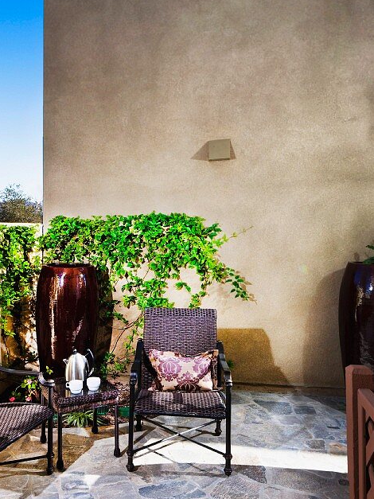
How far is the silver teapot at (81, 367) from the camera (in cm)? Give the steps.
Endpoints: (74, 348), (74, 379)
Real span ≈ 24.1 cm
Span in the image = 379 - 348 = 31 px
Focal length ≈ 500 px
Distance from the camera = focal length · real span / span in the image = 500 · 24.1 / 31 = 388.7 cm
